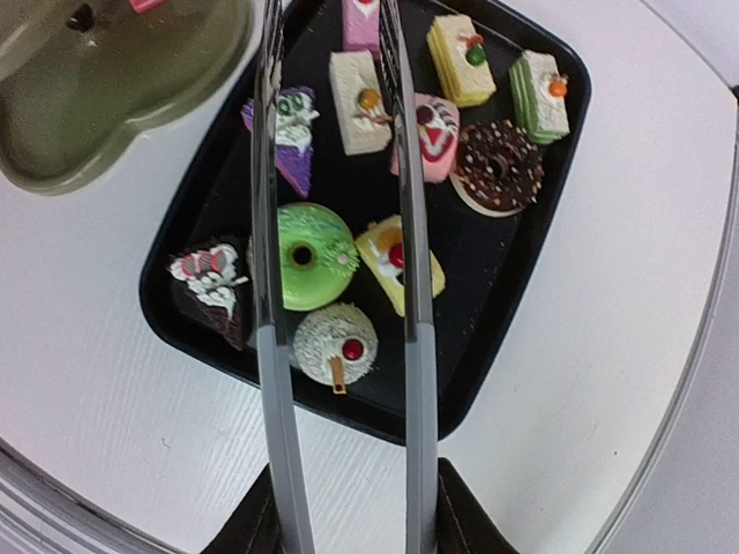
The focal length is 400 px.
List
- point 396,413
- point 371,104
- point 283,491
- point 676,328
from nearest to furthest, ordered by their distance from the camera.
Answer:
1. point 283,491
2. point 371,104
3. point 396,413
4. point 676,328

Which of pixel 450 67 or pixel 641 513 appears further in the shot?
pixel 641 513

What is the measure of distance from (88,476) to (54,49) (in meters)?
0.37

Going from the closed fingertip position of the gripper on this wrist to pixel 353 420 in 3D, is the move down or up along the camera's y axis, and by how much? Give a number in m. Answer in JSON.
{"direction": "down", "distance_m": 0.043}

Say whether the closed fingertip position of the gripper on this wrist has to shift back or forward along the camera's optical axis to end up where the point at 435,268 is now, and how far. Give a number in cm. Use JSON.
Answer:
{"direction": "forward", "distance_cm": 13.9}

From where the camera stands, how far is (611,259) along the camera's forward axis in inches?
11.63

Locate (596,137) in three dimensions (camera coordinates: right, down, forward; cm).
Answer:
(20.6, -12.3, 29.2)

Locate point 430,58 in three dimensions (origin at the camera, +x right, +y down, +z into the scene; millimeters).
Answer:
(53, -171, 274)

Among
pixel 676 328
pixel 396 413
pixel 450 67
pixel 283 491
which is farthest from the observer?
pixel 676 328

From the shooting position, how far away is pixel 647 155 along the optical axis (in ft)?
0.98

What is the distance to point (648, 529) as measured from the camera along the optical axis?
29.5 cm

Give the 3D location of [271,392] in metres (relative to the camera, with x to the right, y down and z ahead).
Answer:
(-0.020, 0.026, 0.087)

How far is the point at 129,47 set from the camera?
0.800 ft

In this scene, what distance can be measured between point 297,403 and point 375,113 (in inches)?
7.47

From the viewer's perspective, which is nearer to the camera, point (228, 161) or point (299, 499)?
point (299, 499)

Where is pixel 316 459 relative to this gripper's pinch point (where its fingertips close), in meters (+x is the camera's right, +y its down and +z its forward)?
(-0.032, 0.083, 0.180)

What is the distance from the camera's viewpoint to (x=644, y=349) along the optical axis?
303 millimetres

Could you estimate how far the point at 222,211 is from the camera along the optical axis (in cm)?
26.1

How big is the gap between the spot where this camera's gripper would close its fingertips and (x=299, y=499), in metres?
0.03

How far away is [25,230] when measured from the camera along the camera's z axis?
9.55 inches

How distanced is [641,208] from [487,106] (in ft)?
0.57

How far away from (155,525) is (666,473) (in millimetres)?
516

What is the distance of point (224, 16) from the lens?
0.24m

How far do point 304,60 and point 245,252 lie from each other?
0.15 m

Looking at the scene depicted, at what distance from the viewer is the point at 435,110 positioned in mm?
222

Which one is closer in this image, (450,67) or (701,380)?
(450,67)

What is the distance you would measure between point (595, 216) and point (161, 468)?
40.9 centimetres
